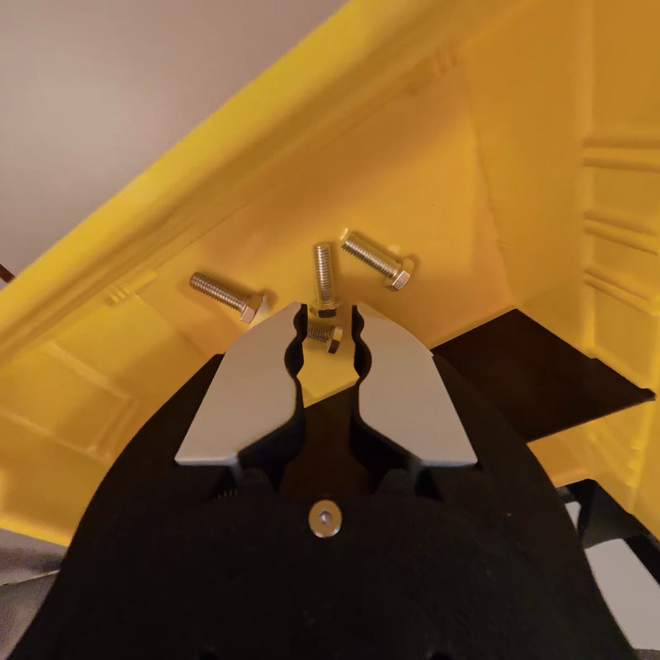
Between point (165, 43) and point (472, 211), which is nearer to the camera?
point (165, 43)

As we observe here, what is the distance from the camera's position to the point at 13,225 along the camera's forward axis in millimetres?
134

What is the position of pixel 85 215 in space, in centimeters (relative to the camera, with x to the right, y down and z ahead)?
(-11.8, -5.5, 13.4)

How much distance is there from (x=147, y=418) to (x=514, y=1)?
0.645ft

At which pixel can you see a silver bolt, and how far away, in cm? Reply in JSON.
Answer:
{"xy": [323, 276], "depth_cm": 14.4}

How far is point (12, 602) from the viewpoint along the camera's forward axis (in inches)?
13.90

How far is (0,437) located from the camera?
8.9 cm

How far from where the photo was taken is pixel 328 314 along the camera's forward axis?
15.2 cm

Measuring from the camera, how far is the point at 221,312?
0.529 ft

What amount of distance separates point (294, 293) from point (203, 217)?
0.084 m

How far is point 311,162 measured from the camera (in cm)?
12.3

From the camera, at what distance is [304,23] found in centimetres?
10.3

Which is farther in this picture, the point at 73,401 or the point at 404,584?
the point at 73,401

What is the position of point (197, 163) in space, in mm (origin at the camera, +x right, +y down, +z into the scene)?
(-18, -22, 37)

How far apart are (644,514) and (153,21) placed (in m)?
0.343

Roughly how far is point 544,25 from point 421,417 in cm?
11.0

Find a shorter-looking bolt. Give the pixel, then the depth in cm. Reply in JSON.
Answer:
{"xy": [324, 337], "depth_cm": 16.4}

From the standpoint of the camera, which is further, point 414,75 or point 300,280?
point 300,280

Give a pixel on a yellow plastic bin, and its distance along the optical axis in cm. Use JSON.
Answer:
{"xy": [393, 150], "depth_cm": 12.3}

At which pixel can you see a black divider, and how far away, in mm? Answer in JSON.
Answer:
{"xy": [535, 371], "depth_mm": 137}

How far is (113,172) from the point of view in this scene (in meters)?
0.125
